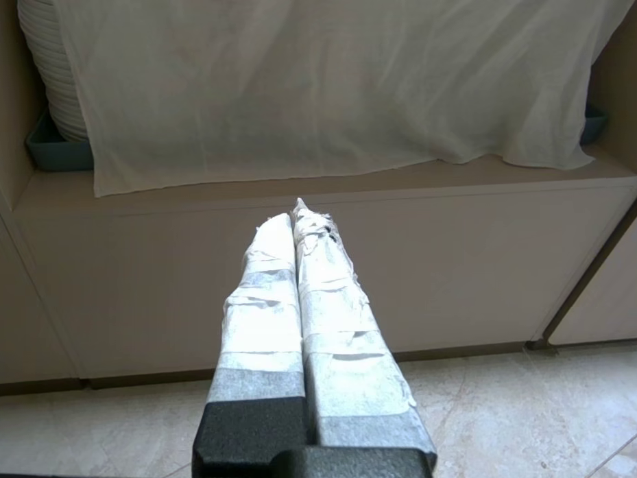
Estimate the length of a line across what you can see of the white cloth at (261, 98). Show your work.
True span ≈ 63.8 cm
Edge pixels: (79, 98), (585, 98)
Apparent span = 585 - 79 = 506 px
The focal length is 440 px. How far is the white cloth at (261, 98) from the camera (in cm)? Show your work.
Distance from the camera = focal length × true span / apparent span = 440 × 63.8 / 506 = 55.5 cm
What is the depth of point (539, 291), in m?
0.72
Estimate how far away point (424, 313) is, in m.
0.73
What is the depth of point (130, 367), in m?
0.76
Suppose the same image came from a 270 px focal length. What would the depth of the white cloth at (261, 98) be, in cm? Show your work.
Distance from the camera = focal length × true span / apparent span = 270 × 63.8 / 506 = 34.0 cm
